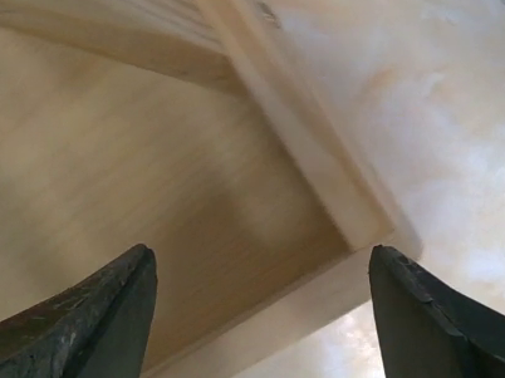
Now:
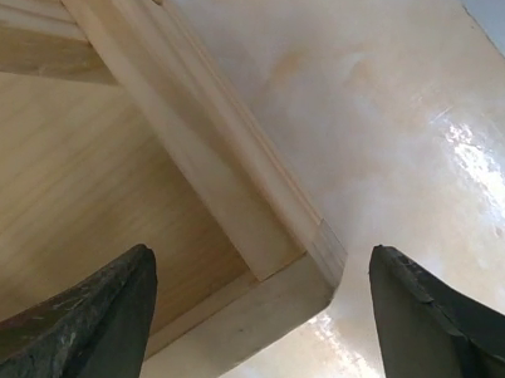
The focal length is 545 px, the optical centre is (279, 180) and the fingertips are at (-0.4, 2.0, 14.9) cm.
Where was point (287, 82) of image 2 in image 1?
[376, 96]
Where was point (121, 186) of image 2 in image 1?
[239, 172]
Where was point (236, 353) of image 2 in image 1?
[330, 312]
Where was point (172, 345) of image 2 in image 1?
[275, 304]
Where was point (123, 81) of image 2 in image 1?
[251, 86]
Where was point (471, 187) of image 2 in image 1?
out of view
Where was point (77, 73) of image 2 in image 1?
[216, 80]
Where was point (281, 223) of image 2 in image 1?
[374, 204]
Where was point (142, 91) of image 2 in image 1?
[266, 94]
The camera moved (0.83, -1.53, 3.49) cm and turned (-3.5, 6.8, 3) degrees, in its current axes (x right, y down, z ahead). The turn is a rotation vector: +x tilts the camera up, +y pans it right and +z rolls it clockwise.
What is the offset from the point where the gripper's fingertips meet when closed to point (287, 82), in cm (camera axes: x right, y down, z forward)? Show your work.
In image 1: (376, 96)
Lens distortion: small
Without the rotation = (376, 96) rotated by (3.5, -6.8, -3) degrees = (306, 60)
Shift in y = 60 - 82 = -22 px
Pixels from centre = 60 - 180 = -120 px
Depth = (focal length * move down - pixels from centre * move ahead) / shift = (545 * (-1.53) - (-120) * 3.49) / (-22) = (-833.85 - (-418.8)) / (-22) = -415.05 / (-22) = 18.9 cm
Right of the camera = (x - centre x) * depth / focal length = (287 - 279) * 18.9 / 545 = 0.3 cm
Down from the camera = (y - centre y) * depth / focal length = (82 - 180) * 18.9 / 545 = -3.4 cm
Offset = (right, down, depth) - fingertips = (0.3, -3.4, 18.9) - (-0.4, 2.0, 14.9) = (0.7, -5.4, 4.0) cm
Between the fingers? no
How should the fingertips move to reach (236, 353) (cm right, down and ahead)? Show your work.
In image 1: (330, 312)
Lens distortion: small
Without the rotation = (330, 312) rotated by (3.5, -6.8, -3) degrees = (271, 276)
Shift in y = 276 - 353 = -77 px
Pixels from centre = 276 - 180 = 96 px
Depth = (focal length * move down - pixels from centre * move ahead) / shift = (545 * (-1.53) - 96 * 3.49) / (-77) = (-833.85 - 335.04) / (-77) = -1168.89 / (-77) = 15.2 cm
Right of the camera = (x - centre x) * depth / focal length = (236 - 279) * 15.2 / 545 = -1.2 cm
Down from the camera = (y - centre y) * depth / focal length = (353 - 180) * 15.2 / 545 = 4.8 cm
Offset = (right, down, depth) - fingertips = (-1.2, 4.8, 15.2) - (-0.4, 2.0, 14.9) = (-0.8, 2.8, 0.3) cm
Between the fingers? no
